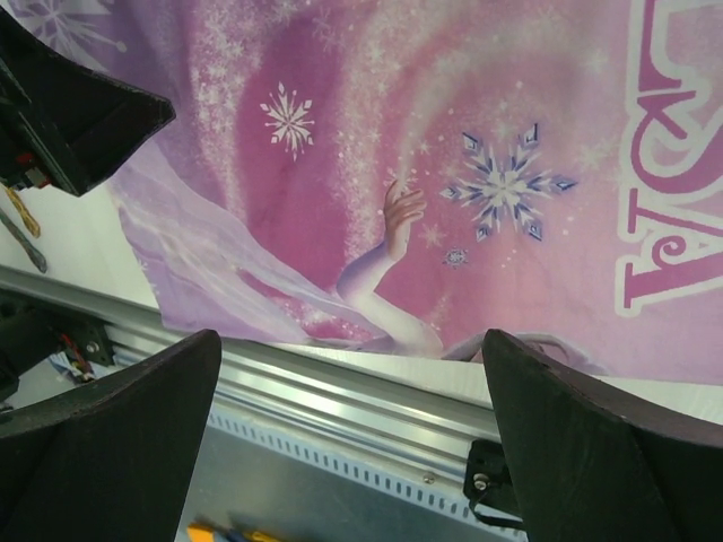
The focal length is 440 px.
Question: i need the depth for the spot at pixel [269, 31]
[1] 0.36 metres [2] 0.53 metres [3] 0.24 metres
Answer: 3

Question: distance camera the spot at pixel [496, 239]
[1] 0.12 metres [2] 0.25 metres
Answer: 2

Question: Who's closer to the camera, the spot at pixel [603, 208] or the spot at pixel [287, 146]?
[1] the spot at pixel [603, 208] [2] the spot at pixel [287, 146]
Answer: 1

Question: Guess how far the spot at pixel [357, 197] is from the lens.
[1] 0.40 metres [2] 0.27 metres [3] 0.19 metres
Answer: 2

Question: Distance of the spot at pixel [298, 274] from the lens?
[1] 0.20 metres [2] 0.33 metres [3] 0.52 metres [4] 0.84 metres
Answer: 2

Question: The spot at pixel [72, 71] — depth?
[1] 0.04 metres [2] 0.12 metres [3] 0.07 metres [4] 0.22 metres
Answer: 4

